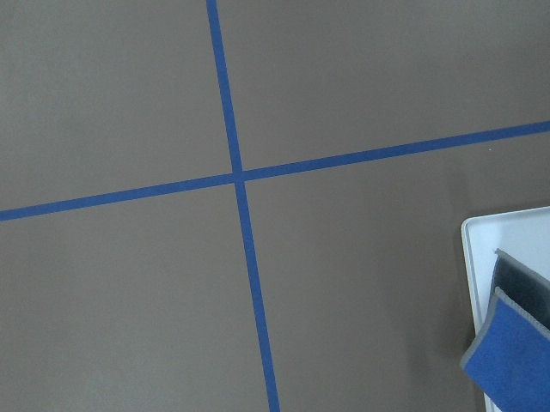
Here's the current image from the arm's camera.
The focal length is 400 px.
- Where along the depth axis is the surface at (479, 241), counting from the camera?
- Approximately 38.2 centimeters.
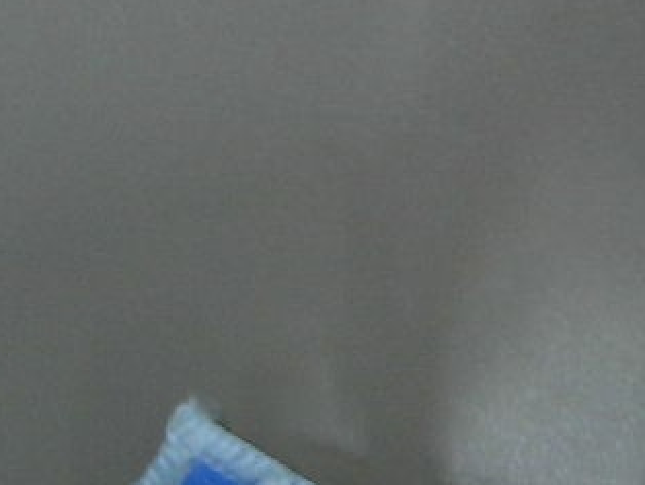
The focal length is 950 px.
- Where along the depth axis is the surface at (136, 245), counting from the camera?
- Approximately 17.3 centimeters.
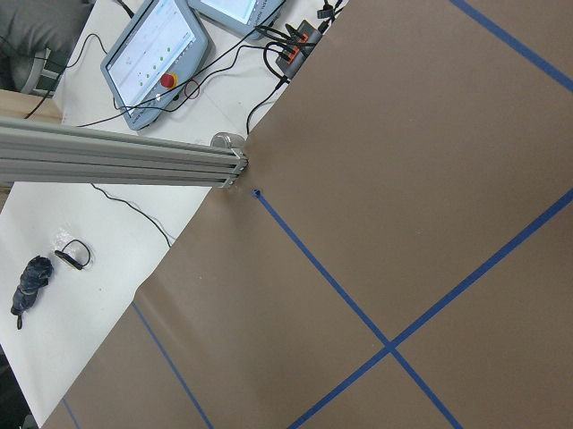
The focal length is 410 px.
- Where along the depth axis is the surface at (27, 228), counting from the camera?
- Approximately 131.2 centimeters.
